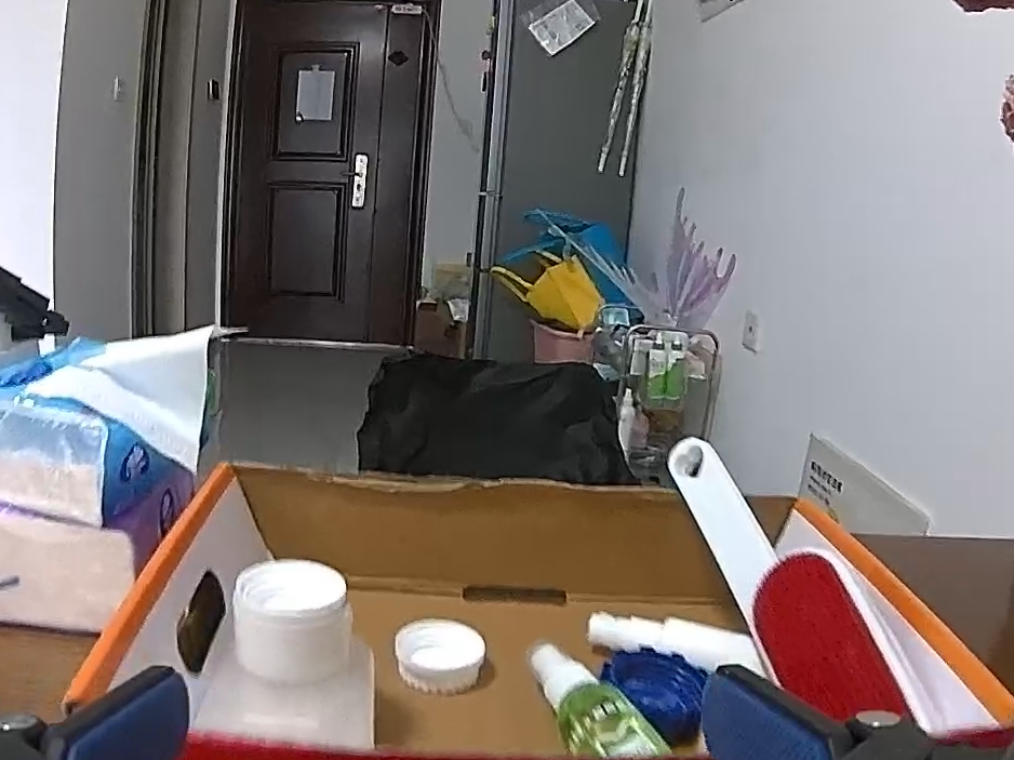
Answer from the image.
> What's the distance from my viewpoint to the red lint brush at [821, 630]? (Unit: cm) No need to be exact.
Around 31 centimeters.
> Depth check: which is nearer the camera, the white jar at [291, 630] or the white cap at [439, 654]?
The white jar.
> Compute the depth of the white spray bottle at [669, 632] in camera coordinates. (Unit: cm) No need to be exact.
Around 37 centimeters.
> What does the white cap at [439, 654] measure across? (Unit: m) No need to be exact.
Around 0.04 meters.
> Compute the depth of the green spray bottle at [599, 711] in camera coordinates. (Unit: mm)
Around 299 millimeters.
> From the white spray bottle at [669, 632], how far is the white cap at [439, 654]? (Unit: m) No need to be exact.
Around 0.11 meters.
